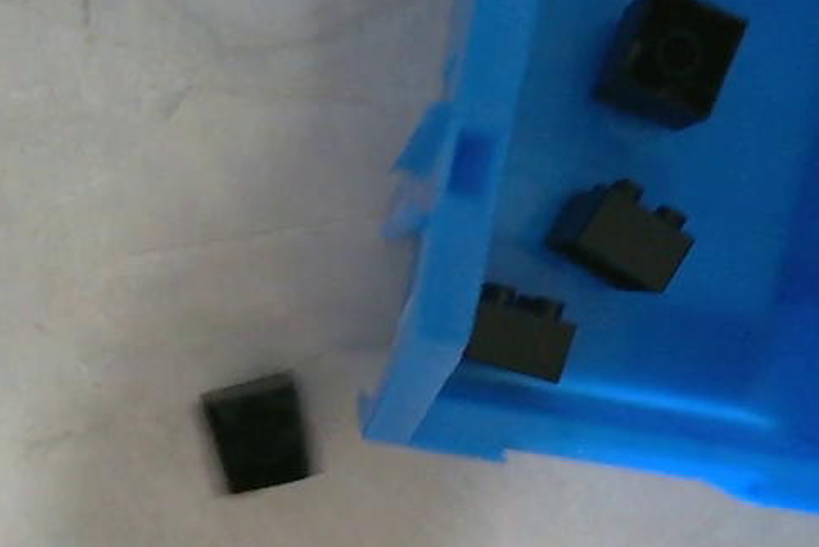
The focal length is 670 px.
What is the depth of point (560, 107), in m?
0.22
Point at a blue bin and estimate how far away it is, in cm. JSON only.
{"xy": [742, 378], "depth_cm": 23.4}
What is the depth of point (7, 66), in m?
0.22
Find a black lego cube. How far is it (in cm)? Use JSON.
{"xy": [674, 48], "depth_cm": 20.4}
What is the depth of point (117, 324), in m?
0.23
